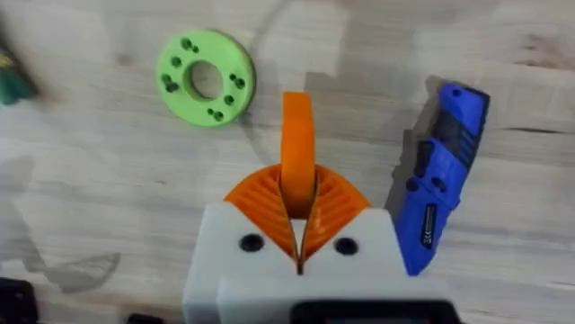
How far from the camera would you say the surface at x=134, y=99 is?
Depth: 336mm.
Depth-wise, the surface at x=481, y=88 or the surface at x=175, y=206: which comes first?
Looks like the surface at x=481, y=88.
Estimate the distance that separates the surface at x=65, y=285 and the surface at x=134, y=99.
My estimate is 279mm.
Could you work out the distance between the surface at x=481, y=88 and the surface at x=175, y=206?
Best guess: 343mm.
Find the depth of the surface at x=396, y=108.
325mm from the camera.
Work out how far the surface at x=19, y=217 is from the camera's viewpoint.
Depth: 396mm.
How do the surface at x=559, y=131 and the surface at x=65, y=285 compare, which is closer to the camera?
The surface at x=559, y=131, it seems.
